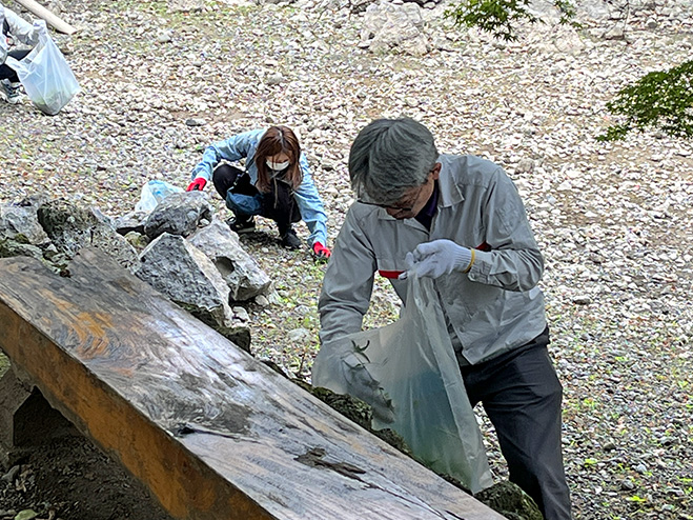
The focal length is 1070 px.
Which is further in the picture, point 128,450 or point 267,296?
point 267,296

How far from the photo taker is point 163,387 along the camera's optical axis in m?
2.37

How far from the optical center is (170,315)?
2868mm

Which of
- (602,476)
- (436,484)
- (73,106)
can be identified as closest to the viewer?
(436,484)

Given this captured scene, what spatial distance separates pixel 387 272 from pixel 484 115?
356 inches

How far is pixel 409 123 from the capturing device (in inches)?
114

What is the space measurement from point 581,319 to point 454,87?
5906 millimetres

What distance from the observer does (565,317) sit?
7321 millimetres

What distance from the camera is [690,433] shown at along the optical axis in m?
5.80

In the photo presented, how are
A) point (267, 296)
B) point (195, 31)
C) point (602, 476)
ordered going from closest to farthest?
point (602, 476), point (267, 296), point (195, 31)

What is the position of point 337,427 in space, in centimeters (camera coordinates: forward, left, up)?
(227, 2, -35)

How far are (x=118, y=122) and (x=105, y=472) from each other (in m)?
8.71

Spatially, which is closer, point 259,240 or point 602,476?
point 602,476

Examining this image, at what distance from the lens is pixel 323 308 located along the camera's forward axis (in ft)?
10.6

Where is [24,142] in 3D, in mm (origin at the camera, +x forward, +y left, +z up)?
(10305, 3149, 1147)

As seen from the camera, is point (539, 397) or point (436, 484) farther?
point (539, 397)

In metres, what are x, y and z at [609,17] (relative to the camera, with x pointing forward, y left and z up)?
(13.90, -3.37, 3.12)

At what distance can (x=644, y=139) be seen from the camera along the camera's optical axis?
11.3 metres

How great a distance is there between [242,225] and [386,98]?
4.75 meters

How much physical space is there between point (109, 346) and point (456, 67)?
11085 millimetres

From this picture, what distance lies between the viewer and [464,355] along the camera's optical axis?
323cm

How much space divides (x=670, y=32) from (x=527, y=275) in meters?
11.6

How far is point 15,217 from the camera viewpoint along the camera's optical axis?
18.9 ft
